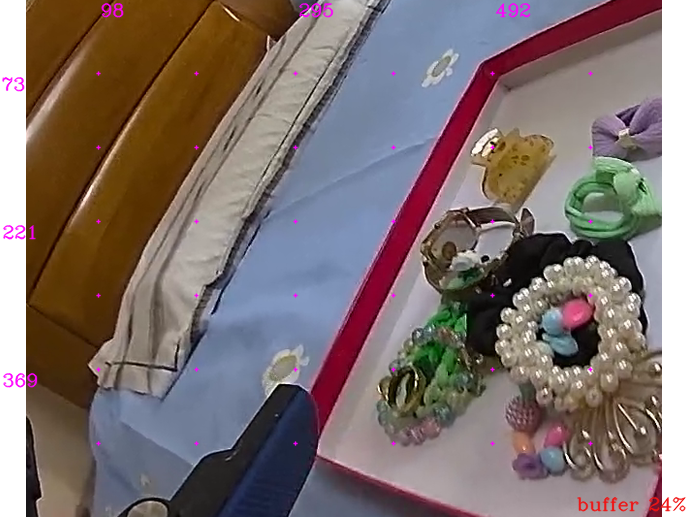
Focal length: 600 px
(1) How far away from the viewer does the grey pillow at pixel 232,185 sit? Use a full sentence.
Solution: The distance from the camera to the grey pillow at pixel 232,185 is 76.0 centimeters.
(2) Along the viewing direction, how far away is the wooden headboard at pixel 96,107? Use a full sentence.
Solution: From the look of it, the wooden headboard at pixel 96,107 is 106.4 centimeters from the camera.
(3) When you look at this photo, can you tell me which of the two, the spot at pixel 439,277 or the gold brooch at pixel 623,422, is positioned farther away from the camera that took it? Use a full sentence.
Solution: Given the spot at pixel 439,277 and the gold brooch at pixel 623,422, the farther one from the lens is the spot at pixel 439,277.
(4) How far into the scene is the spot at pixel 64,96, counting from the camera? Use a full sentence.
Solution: The camera sees the spot at pixel 64,96 at a depth of 104.0 centimeters.
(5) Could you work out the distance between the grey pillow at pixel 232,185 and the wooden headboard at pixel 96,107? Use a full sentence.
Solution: The vector from the grey pillow at pixel 232,185 to the wooden headboard at pixel 96,107 has a length of 49.8 centimeters.
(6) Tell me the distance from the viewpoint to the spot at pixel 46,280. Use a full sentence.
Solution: Seen from the camera, the spot at pixel 46,280 lies at a depth of 99.4 centimeters.
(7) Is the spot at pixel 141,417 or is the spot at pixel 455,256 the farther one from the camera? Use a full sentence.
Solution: Given the spot at pixel 141,417 and the spot at pixel 455,256, the farther one from the lens is the spot at pixel 141,417.
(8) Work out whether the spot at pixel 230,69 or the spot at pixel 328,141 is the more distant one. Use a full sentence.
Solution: Measured from the camera, the farther of the spot at pixel 230,69 and the spot at pixel 328,141 is the spot at pixel 230,69.
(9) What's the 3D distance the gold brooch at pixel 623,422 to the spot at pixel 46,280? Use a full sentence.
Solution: A string stretched from the gold brooch at pixel 623,422 to the spot at pixel 46,280 would measure 103.9 centimeters.
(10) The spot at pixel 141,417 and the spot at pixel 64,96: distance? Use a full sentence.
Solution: The Euclidean distance from the spot at pixel 141,417 to the spot at pixel 64,96 measures 68.2 centimeters.
